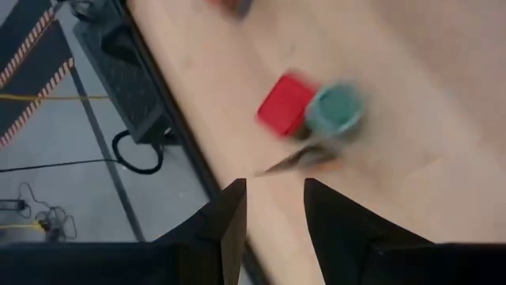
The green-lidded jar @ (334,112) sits 23 cm from the camera.
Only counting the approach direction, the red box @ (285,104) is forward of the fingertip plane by 17 cm.
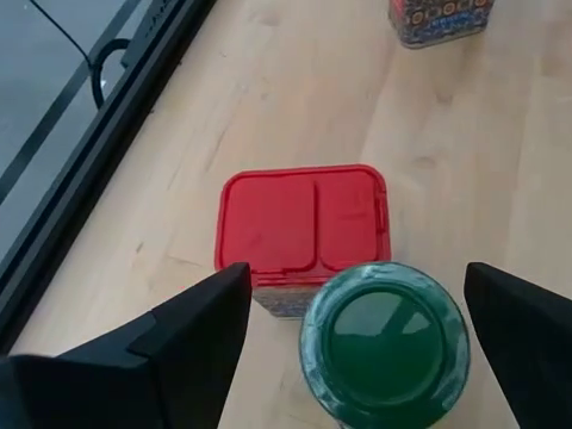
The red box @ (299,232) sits 14 cm from the camera.
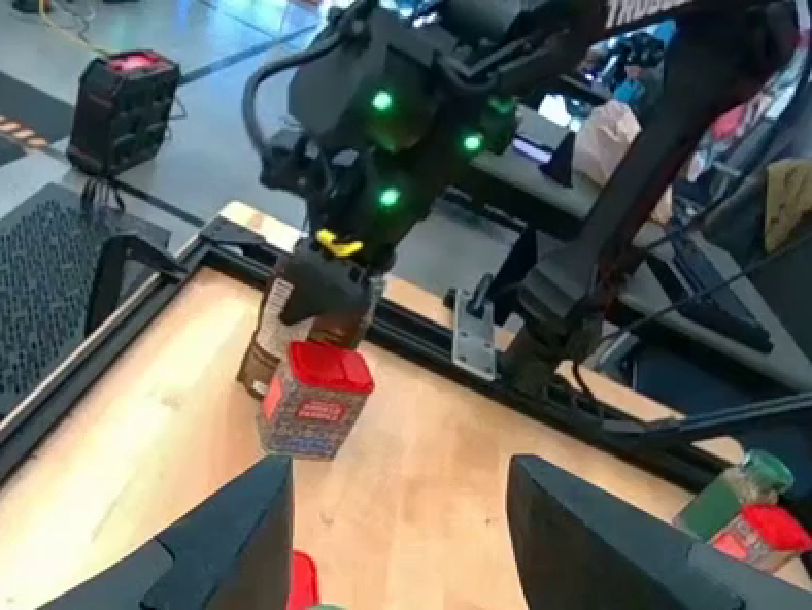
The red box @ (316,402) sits 50 cm from the camera.
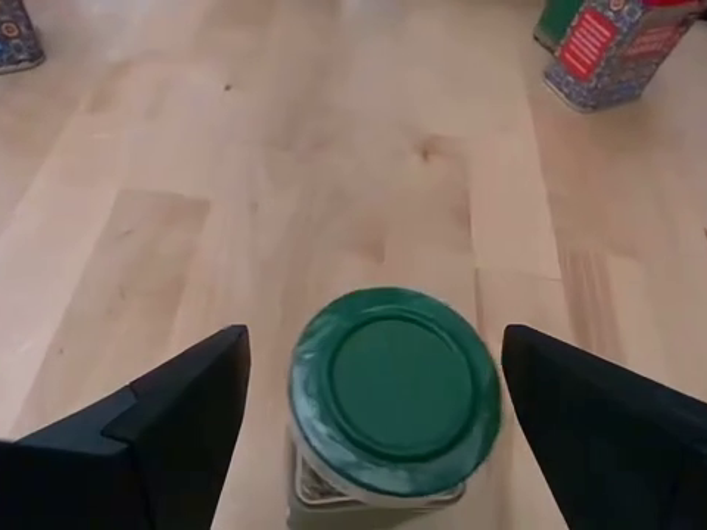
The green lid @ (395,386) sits 9 cm from the camera.
